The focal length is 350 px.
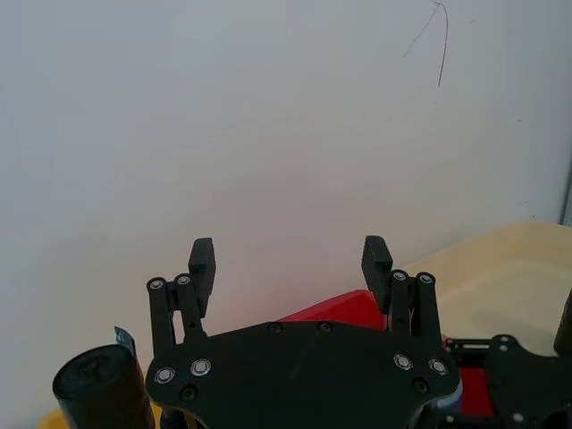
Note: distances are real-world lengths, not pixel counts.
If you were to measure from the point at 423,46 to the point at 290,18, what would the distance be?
0.200 m

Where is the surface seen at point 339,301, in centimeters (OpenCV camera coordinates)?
(7.2, 11.4, 46.7)

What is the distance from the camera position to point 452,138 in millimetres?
547

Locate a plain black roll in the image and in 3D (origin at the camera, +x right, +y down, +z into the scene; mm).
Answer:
(103,390), at (-113, 109, 217)

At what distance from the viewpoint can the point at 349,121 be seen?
0.454 m

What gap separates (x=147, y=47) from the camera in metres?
0.327

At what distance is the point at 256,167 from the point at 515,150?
497 mm

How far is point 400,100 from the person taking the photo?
480mm

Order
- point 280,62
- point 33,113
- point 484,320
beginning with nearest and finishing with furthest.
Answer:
point 33,113
point 280,62
point 484,320

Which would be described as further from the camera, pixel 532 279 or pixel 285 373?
pixel 532 279

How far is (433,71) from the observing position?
489 millimetres

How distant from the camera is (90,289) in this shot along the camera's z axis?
1.167 feet

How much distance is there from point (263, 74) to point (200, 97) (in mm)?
75

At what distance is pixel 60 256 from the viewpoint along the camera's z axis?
1.095 ft

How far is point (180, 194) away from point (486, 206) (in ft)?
1.789

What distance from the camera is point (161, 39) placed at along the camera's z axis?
33.0 cm

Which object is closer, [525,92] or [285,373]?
[285,373]

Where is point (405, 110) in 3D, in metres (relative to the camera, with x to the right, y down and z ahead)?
(0.168, -0.147, 0.489)
